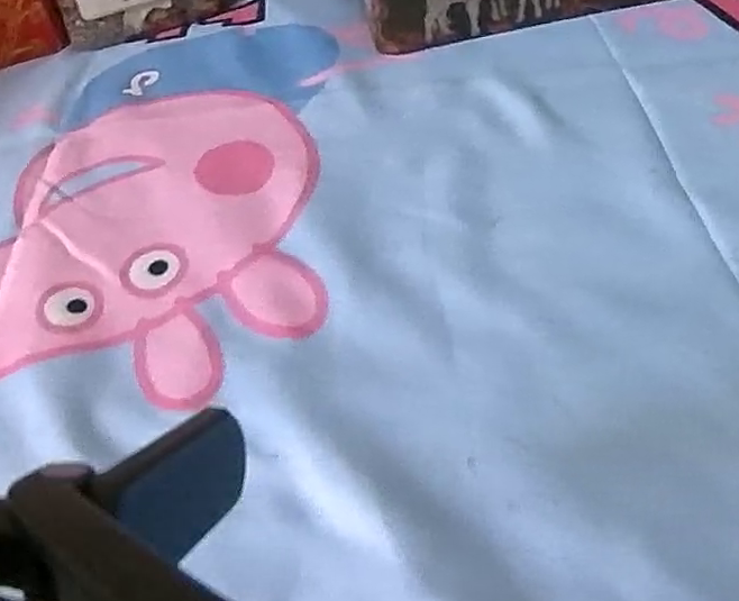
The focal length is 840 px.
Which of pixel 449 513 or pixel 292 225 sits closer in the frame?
pixel 449 513

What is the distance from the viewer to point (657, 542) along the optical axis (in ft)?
0.553

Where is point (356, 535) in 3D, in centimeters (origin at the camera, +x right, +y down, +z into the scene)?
(-0.4, 5.3, 18.4)

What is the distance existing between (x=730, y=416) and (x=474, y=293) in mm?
76

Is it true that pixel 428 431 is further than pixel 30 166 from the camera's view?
No

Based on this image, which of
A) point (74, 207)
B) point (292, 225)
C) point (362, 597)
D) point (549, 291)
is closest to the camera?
point (362, 597)

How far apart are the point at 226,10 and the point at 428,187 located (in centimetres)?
18.9

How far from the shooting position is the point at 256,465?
20.2cm

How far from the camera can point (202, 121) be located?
0.312 meters

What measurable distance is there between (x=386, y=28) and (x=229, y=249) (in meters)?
0.117

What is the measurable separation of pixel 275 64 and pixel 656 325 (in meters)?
0.198

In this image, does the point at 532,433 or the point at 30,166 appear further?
the point at 30,166

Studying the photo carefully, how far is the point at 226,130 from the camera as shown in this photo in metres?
0.304

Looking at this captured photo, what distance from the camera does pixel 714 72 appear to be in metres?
0.275

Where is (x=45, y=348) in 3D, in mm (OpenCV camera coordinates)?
(-99, 16, 242)

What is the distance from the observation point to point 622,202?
0.239 m

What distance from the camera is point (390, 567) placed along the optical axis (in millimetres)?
177

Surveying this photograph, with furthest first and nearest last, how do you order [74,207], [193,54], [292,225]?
[193,54] > [74,207] > [292,225]

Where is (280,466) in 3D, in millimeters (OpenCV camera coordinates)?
(-22, 40, 201)

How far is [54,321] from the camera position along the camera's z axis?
250 millimetres

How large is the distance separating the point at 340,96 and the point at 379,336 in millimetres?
119

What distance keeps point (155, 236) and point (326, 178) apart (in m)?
0.060

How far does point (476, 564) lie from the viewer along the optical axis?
17.4 centimetres
